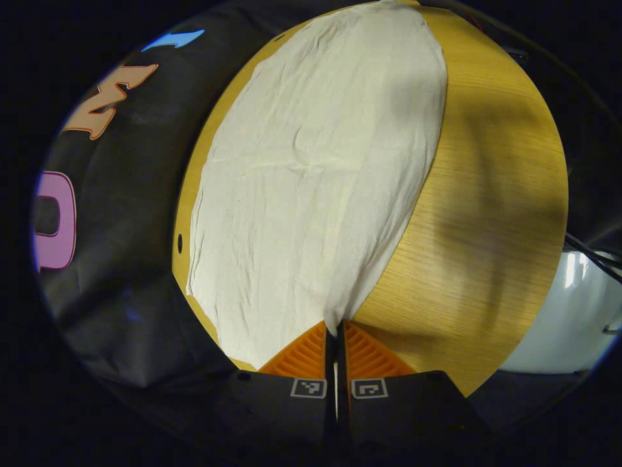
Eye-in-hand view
What is the distance between the camera and the surface at (478,198)?
About 8.2 cm
Say which is more distant from the camera: the surface at (435,107) or the surface at (275,251).
The surface at (275,251)
Of the surface at (320,184) and the surface at (203,362), which sits deeper in the scene?
The surface at (203,362)
camera to the surface at (215,105) distance pls
About 46.0 cm
